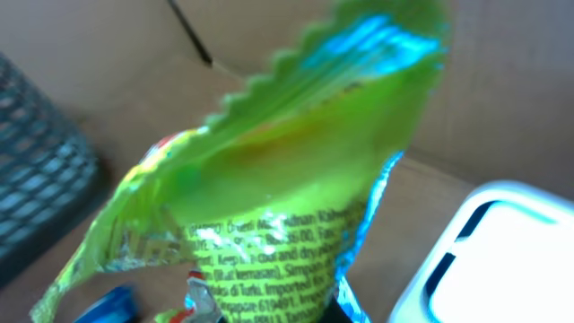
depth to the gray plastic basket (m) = 0.39
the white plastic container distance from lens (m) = 0.16
